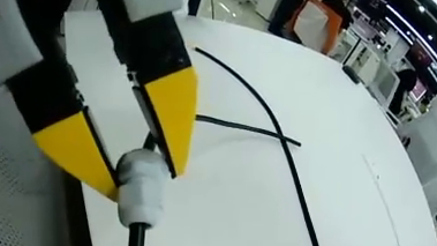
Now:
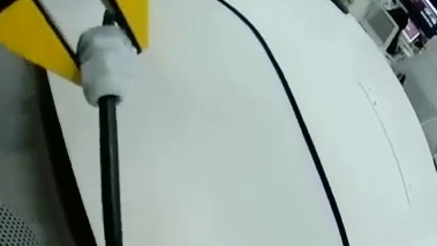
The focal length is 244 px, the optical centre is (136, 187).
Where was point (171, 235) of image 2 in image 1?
out of view
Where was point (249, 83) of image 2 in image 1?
[257, 162]
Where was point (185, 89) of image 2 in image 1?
[198, 167]
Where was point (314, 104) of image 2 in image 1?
[315, 181]
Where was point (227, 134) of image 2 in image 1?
[232, 212]
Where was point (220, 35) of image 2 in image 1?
[235, 112]
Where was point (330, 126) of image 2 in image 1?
[328, 201]
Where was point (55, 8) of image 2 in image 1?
[87, 68]
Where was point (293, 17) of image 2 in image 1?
[304, 91]
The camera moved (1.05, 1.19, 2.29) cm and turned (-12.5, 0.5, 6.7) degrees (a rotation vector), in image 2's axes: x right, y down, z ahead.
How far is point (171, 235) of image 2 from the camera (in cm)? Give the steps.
Same point in image 1: out of view, so can't triangulate
Estimated depth ≈ 18.3 cm
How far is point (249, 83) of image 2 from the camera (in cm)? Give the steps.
Same point in image 1: (257, 162)
Lens distortion: too large to triangulate
Estimated depth ≈ 24.0 cm
